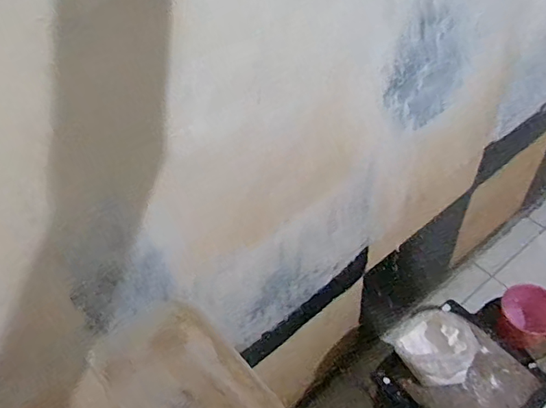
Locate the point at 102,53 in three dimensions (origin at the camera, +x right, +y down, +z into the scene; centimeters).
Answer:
(-14.4, -12.7, 41.7)

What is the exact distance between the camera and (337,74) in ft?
2.184

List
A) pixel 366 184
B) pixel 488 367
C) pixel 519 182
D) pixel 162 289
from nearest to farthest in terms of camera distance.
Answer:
pixel 162 289 → pixel 366 184 → pixel 488 367 → pixel 519 182

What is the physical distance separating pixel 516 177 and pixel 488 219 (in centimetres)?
18.9

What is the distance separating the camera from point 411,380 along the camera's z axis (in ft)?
3.582

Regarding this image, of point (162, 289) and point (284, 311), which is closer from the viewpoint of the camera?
point (162, 289)

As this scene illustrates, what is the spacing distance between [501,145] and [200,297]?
87.2 centimetres

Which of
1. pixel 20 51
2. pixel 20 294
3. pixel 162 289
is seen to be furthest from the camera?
pixel 162 289

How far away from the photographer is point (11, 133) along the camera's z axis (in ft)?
1.380

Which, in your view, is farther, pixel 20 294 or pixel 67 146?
pixel 20 294

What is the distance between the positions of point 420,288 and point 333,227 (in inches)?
30.90

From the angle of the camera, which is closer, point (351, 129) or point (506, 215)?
point (351, 129)

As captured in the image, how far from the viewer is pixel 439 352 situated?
1.071m

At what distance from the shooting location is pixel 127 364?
465mm

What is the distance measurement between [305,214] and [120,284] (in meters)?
0.334

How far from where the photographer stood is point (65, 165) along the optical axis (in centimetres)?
45.9

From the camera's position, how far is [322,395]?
1382mm

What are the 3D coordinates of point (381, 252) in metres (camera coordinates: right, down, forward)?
(0.237, 0.106, 1.082)

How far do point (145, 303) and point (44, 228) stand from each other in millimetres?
200

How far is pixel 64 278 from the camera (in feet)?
1.779

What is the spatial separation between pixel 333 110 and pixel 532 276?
55.32 inches

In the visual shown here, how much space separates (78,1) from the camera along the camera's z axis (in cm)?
38.2

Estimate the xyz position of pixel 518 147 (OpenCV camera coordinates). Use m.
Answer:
(0.605, -0.139, 1.212)
